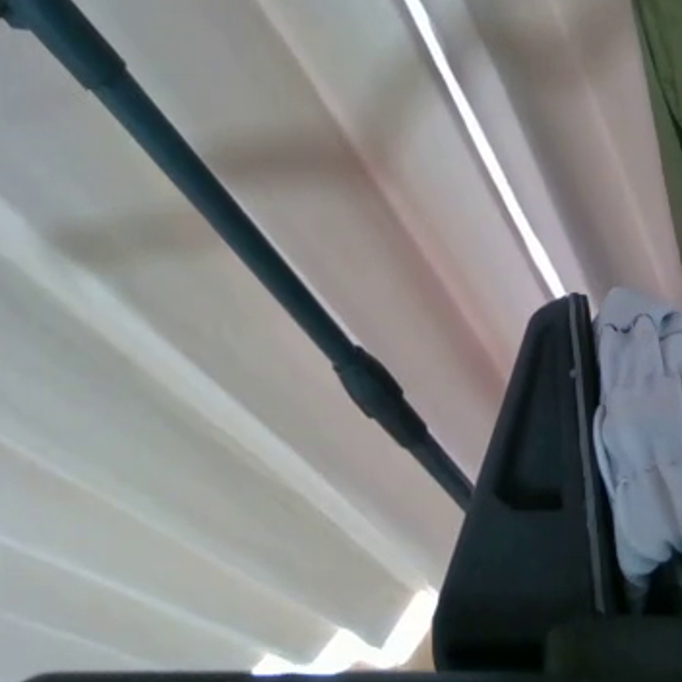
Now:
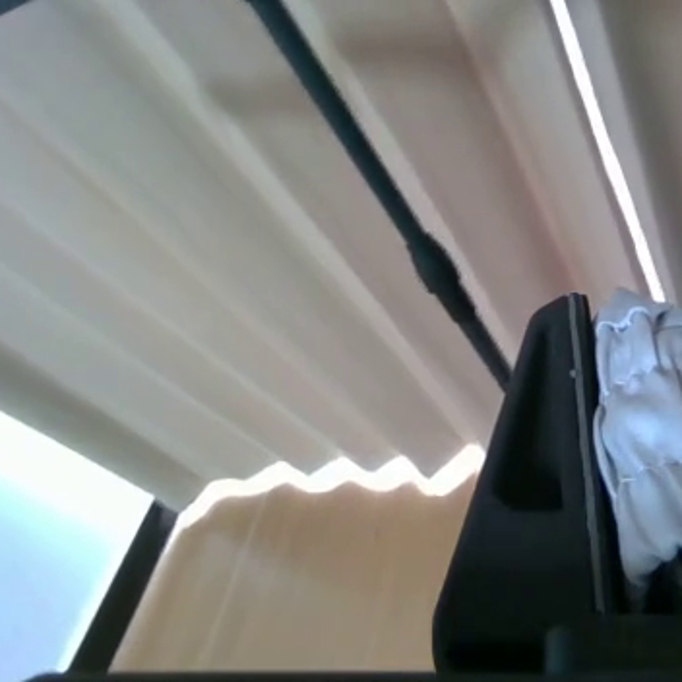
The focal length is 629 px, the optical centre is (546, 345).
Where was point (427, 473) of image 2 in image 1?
[377, 642]
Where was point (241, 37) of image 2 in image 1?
[85, 172]
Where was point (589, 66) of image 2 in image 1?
[495, 144]
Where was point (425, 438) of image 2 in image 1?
[368, 599]
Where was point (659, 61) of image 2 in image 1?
[564, 128]
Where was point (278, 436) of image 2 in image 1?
[188, 646]
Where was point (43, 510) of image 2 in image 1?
out of view
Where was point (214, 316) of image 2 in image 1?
[87, 517]
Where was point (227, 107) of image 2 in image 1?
[77, 258]
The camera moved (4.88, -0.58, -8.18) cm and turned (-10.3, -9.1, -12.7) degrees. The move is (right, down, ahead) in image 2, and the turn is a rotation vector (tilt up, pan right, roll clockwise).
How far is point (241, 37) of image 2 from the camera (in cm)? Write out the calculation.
Same point in image 1: (85, 172)
Lens distortion: small
Corrected for the turn = (85, 172) rotated by (10.3, 9.1, 12.7) degrees = (253, -21)
Parallax in y = -21 - 37 = -58 px
Pixels from centre = -21 - 345 = -366 px
Depth = (focal length * move down - pixels from centre * move ahead) / parallax = (629 * (-0.58) - (-366) * (-8.18)) / (-58) = (-364.82 - 2993.88) / (-58) = -3358.7 / (-58) = 57.9 cm
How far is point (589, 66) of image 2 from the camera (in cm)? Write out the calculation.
Same point in image 1: (495, 144)
Lens distortion: small
Corrected for the turn = (495, 144) rotated by (10.3, 9.1, 12.7) degrees = (657, 14)
Parallax in x = 657 - 589 = 68 px
Pixels from centre = 657 - 546 = 111 px
Depth = (focal length * move right - pixels from centre * move ahead) / parallax = (629 * 4.88 - 111 * (-8.18)) / 68 = (3069.52 - (-907.98)) / 68 = 3977.5 / 68 = 58.5 cm
